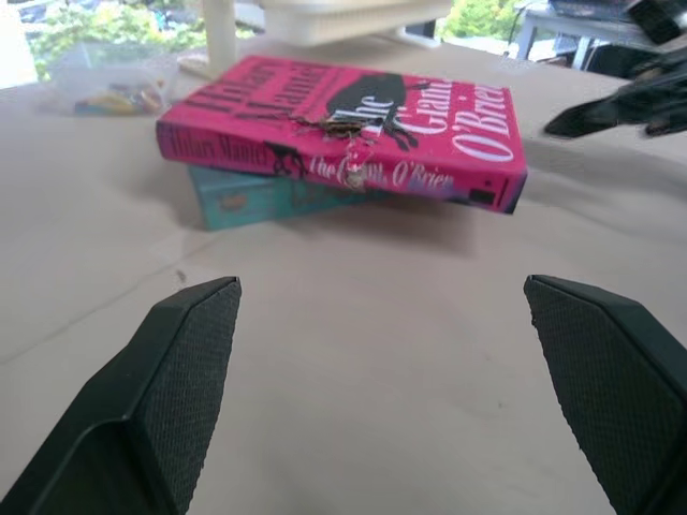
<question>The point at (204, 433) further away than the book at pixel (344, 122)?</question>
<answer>no</answer>
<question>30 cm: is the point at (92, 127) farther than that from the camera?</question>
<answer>yes</answer>
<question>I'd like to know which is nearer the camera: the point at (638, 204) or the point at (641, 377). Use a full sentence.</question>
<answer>Of the two, the point at (638, 204) and the point at (641, 377), the one nearest the camera is the point at (641, 377).</answer>
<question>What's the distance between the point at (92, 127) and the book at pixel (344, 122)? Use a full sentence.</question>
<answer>distance from the point at (92, 127) to the book at pixel (344, 122) is roughly 24.8 cm</answer>
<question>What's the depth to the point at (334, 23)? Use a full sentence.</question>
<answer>In camera coordinates, the point at (334, 23) has a depth of 50.3 cm.</answer>
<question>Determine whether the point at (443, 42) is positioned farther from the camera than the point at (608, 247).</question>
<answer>yes</answer>
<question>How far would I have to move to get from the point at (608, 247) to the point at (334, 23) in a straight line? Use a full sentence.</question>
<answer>The actual distance between the point at (608, 247) and the point at (334, 23) is close to 40.2 cm.</answer>
